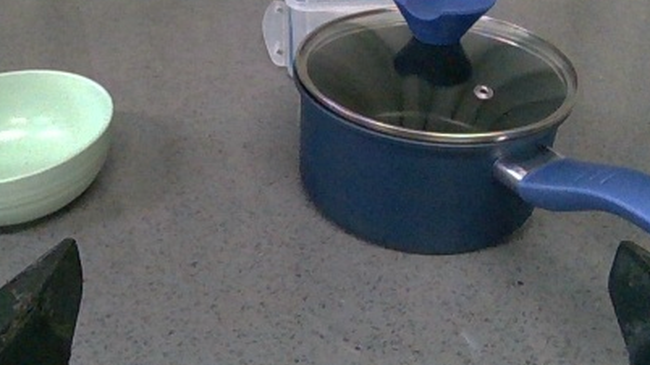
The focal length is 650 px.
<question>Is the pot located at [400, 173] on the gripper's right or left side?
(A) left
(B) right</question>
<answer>B</answer>
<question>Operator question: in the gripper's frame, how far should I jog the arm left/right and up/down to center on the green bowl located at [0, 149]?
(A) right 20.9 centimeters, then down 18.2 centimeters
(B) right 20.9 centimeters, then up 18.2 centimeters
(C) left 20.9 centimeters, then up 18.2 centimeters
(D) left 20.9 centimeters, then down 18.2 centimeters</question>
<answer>D</answer>
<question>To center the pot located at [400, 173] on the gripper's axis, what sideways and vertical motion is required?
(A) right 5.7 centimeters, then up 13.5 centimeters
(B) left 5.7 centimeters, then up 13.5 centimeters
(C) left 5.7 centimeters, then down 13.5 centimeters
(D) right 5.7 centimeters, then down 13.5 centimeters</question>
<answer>D</answer>
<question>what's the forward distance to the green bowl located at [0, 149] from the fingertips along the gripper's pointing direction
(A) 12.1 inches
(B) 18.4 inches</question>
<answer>A</answer>
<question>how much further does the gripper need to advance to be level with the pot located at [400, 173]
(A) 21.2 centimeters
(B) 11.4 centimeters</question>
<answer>A</answer>
